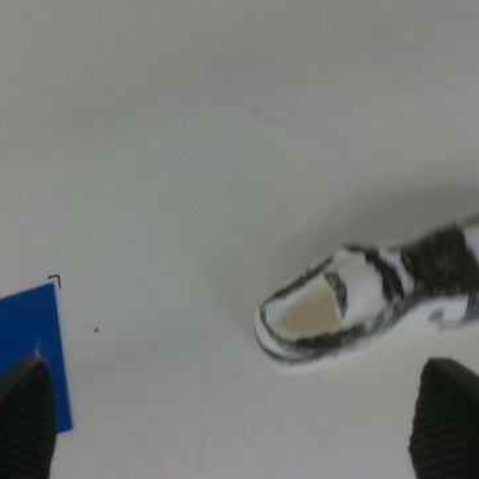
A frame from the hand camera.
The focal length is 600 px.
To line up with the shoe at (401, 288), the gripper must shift right.
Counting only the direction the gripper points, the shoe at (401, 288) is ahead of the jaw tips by 6.3 in.
